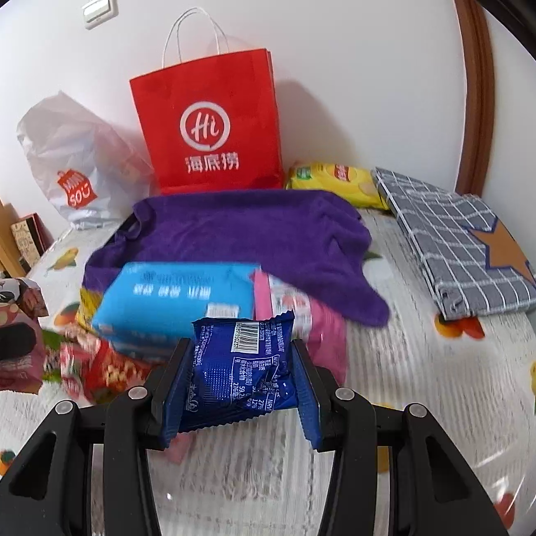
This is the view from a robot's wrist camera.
the blue snack packet at pixel 241,367_width	0.042 m
point-to-point distance the purple towel at pixel 306,237–the pink packet at pixel 319,326	0.193 m
distance between the blue snack packet at pixel 241,367 and the yellow chip bag at pixel 354,185	0.406 m
